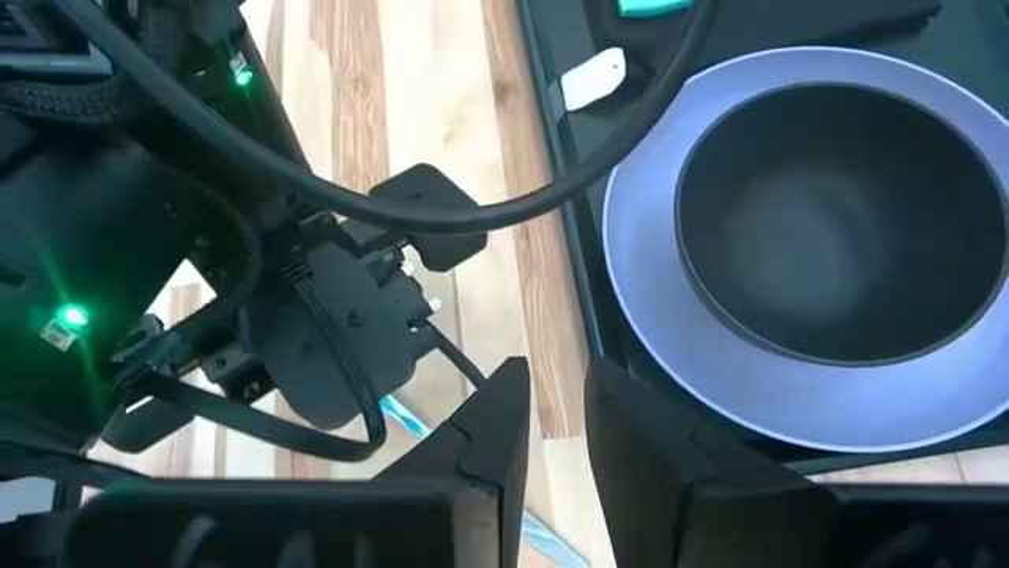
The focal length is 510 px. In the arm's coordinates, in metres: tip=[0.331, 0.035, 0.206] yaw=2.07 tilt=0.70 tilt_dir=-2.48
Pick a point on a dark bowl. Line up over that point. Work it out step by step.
Dark bowl: at (842, 227)
Where the gripper would land: (572, 430)
Gap right in the picture ~ 0.163 m
Gap up in the picture ~ 0.111 m
Picture right, in the arm's axes = (cos(yaw), sin(yaw)) = (cos(2.07), sin(2.07)) = (-0.479, 0.878)
Picture up, in the arm's axes = (-sin(yaw), cos(yaw)) = (-0.878, -0.479)
Move = gap right * picture right + gap up * picture up = 0.163 * (-0.479, 0.878) + 0.111 * (-0.878, -0.479) = (-0.176, 0.090) m
Target = tip + move = (0.331, 0.035) + (-0.176, 0.090) = (0.155, 0.125) m
Length of the move = sqrt((-0.176)**2 + 0.090**2) = 0.198 m
Lined up already (within 0.02 m)? 0.198 >= 0.02, so no
